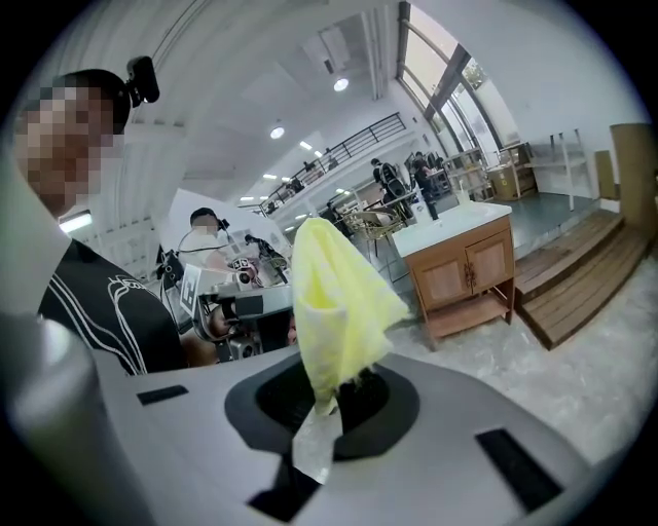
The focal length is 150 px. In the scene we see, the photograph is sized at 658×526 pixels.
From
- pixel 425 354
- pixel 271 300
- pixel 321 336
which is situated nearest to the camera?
pixel 321 336

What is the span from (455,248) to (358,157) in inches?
241.84

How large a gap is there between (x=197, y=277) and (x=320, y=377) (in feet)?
0.586

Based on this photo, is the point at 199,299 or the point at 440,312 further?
the point at 440,312

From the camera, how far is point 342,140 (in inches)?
199.44

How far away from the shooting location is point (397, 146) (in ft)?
14.882

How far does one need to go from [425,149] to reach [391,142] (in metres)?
1.249

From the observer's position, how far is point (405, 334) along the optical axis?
1.123 meters

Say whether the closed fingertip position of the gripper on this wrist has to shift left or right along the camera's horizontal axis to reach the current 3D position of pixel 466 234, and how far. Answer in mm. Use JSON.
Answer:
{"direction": "right", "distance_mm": 636}

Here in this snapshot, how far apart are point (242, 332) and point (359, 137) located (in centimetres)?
692.2

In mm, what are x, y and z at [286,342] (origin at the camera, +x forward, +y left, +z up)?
(171, 51, -92)

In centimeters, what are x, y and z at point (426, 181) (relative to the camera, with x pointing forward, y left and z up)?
(366.3, -277.2, 240.5)

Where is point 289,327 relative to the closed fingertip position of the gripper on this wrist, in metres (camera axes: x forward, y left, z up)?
(0.062, 0.038, -0.018)

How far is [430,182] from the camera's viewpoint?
11.912ft

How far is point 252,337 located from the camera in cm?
16.4

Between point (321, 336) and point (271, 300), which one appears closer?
point (321, 336)

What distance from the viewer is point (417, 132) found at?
3891 mm

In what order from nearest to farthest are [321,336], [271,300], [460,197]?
[321,336], [271,300], [460,197]

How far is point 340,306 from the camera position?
0.238 feet

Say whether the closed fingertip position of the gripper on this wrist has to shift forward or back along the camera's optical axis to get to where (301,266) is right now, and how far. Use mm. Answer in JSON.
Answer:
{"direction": "back", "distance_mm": 26}

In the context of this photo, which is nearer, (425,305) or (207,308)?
(207,308)

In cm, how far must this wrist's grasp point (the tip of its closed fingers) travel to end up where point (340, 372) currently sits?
3.5

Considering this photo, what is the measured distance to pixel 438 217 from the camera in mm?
838

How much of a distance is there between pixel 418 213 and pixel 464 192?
32.1cm

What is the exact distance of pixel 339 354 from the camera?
73 millimetres

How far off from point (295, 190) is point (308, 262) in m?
7.023

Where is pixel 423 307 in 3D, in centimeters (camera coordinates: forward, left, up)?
(76.5, -52.2, -23.2)
